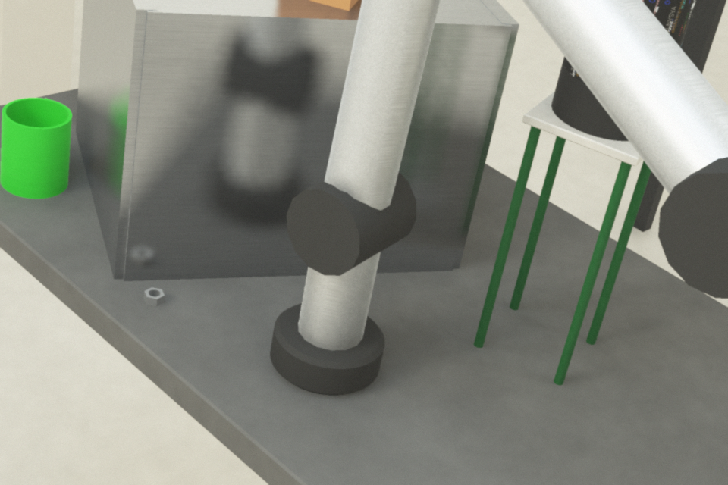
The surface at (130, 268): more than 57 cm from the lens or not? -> yes
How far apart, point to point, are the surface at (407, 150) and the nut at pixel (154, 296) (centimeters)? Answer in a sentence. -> The real-world distance between the surface at (407, 150) and the nut at pixel (154, 296) is approximately 26.6 cm.
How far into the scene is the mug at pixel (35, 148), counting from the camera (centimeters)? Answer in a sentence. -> In camera coordinates, the mug at pixel (35, 148) has a depth of 125.1 cm.
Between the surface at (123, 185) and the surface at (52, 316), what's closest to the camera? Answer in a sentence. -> Weighing the surface at (123, 185) against the surface at (52, 316) for camera distance, the nearer is the surface at (123, 185).
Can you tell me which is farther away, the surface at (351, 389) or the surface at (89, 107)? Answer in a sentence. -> Seen from the camera, of the surface at (351, 389) and the surface at (89, 107) the further one is the surface at (89, 107).
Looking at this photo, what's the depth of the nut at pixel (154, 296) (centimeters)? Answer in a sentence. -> The range from the camera to the nut at pixel (154, 296) is 115.9 cm.
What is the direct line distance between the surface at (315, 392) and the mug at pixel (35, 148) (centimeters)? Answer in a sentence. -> The distance separating the surface at (315, 392) and the mug at pixel (35, 148) is roughly 38.5 cm.
